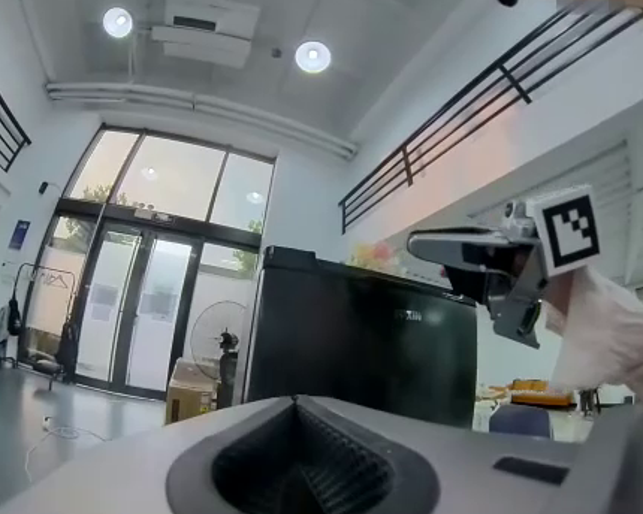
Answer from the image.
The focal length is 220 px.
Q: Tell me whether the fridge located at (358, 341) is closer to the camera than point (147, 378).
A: yes
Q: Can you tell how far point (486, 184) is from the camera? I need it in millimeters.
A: 1673
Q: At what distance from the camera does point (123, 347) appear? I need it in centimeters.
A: 227.7
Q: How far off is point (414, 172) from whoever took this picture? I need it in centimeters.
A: 266.5
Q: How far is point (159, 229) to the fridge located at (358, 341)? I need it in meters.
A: 3.760
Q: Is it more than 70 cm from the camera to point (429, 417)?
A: no
